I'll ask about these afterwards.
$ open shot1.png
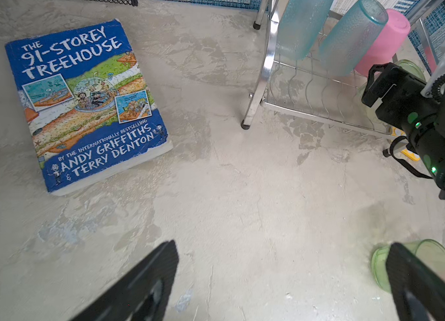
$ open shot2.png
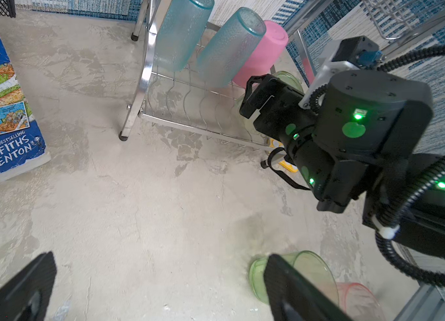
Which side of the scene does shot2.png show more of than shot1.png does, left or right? right
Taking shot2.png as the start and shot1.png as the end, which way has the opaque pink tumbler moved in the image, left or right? right
